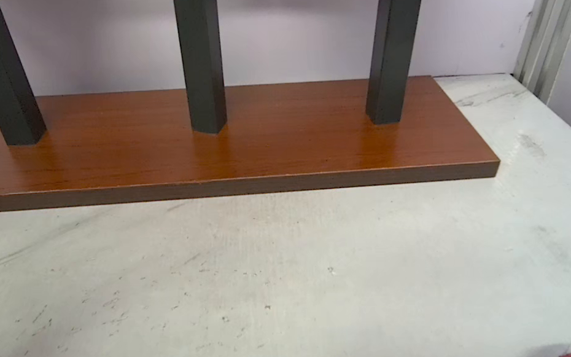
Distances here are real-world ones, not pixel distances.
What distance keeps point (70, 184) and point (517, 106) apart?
1.405 feet

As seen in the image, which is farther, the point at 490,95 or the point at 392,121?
the point at 490,95

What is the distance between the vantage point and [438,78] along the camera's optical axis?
477 millimetres

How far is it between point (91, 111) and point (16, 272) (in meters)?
0.174

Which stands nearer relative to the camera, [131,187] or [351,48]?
[131,187]

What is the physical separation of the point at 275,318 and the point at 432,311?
0.304ft

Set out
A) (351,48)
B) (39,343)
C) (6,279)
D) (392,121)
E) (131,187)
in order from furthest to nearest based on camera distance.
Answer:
(351,48) → (392,121) → (131,187) → (6,279) → (39,343)

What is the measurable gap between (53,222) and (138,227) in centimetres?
6.5

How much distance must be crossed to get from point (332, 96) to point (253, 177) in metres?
0.142

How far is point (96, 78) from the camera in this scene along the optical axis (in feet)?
1.412

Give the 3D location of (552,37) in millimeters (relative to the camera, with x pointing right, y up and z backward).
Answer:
(286, 140, -444)

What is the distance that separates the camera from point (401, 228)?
298 mm

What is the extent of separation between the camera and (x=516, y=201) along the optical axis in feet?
1.047

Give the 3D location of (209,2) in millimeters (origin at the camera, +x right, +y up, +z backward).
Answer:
(-57, 122, -305)

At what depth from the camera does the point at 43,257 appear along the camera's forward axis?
278 mm

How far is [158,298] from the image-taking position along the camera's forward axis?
0.830ft

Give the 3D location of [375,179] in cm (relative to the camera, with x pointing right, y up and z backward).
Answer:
(7.2, 0.0, -33.2)

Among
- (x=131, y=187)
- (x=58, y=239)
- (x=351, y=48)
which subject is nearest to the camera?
(x=58, y=239)

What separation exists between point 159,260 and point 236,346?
83 mm

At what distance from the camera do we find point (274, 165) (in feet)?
1.094

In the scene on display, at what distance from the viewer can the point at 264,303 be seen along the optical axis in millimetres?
250

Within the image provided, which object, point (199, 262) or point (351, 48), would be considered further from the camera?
point (351, 48)

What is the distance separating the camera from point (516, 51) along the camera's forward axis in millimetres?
474
